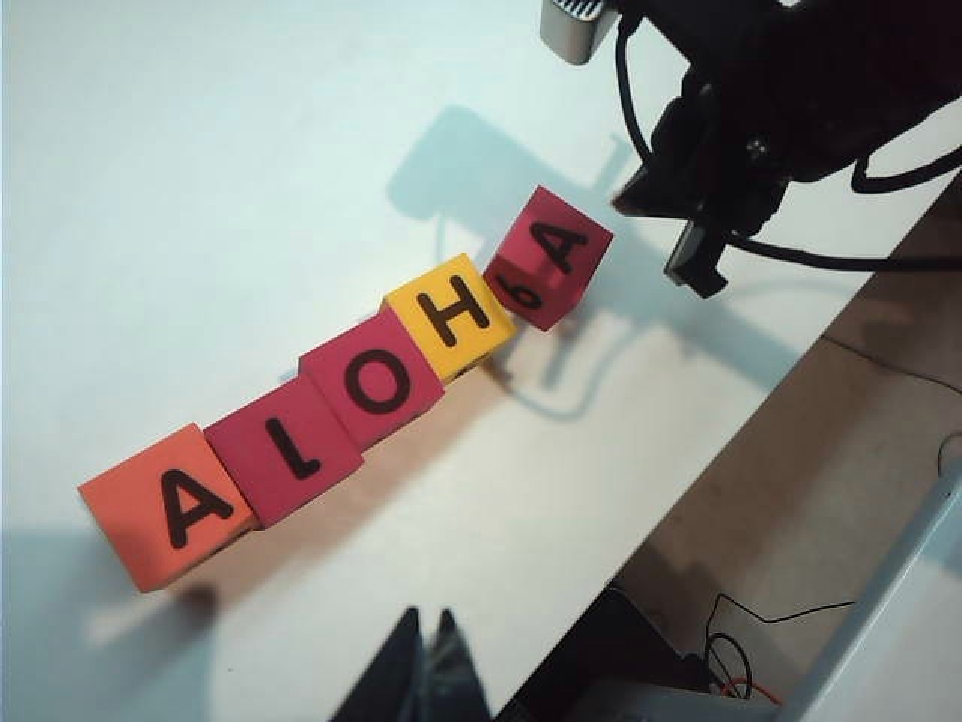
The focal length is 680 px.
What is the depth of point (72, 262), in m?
0.34
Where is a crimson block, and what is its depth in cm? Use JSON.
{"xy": [538, 271], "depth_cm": 35.7}
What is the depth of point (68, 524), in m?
0.32
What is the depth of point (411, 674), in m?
0.08
